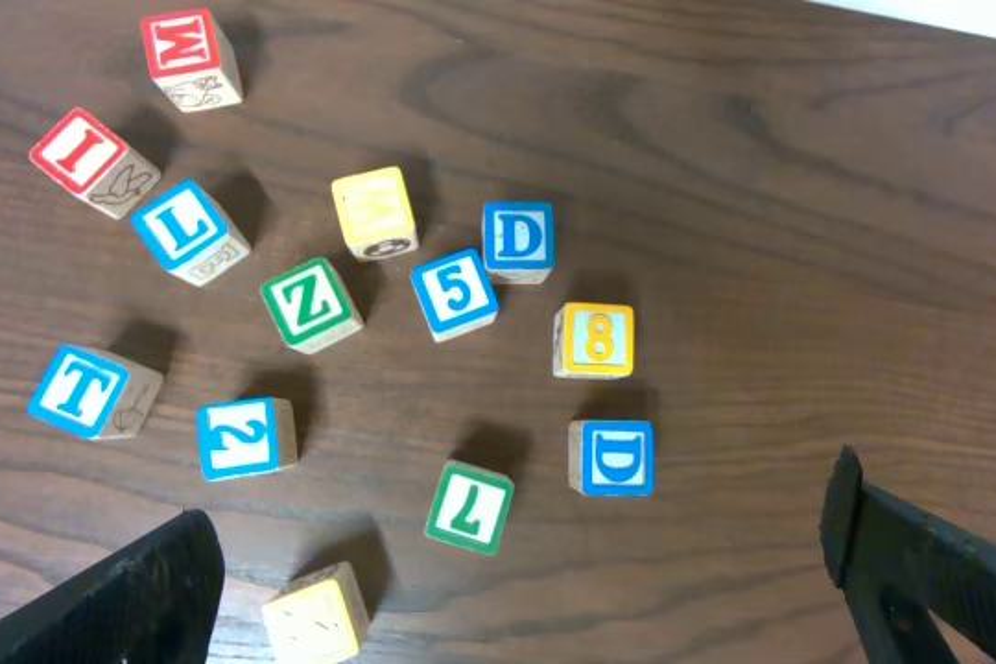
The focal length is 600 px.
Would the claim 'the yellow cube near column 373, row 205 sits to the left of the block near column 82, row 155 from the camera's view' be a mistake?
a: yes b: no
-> a
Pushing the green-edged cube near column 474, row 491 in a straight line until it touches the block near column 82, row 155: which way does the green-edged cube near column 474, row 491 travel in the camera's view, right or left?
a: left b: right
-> a
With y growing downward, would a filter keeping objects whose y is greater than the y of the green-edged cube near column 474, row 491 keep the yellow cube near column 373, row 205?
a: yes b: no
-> b
